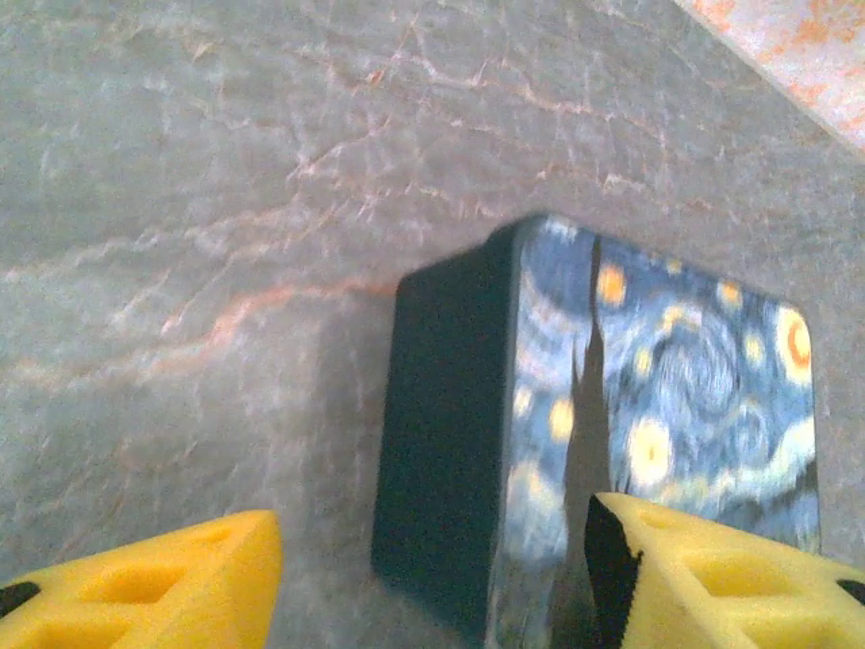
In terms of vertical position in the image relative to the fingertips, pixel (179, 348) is further up.
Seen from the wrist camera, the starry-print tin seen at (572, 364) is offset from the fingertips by 1.6 inches right.
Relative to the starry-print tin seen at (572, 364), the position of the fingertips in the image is lower.
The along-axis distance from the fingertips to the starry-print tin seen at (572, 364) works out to 2.6 inches.
